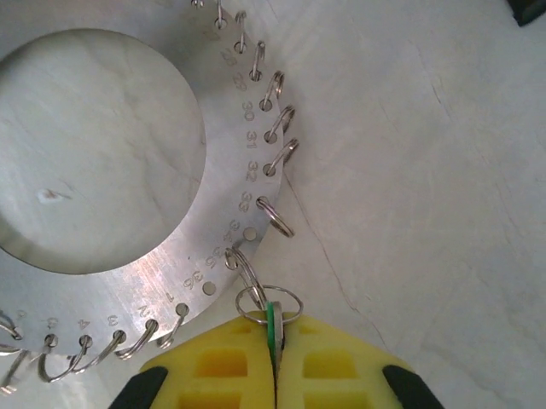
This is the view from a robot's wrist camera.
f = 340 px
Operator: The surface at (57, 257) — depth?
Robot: 12.5 cm
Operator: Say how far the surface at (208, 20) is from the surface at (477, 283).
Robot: 16.3 cm
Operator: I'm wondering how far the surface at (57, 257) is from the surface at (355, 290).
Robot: 11.9 cm
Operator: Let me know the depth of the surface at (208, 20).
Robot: 13.2 cm
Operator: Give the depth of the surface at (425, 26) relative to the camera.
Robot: 15.2 cm
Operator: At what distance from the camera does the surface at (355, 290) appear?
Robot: 14.3 cm
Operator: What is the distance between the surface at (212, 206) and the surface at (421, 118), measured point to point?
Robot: 10.1 cm
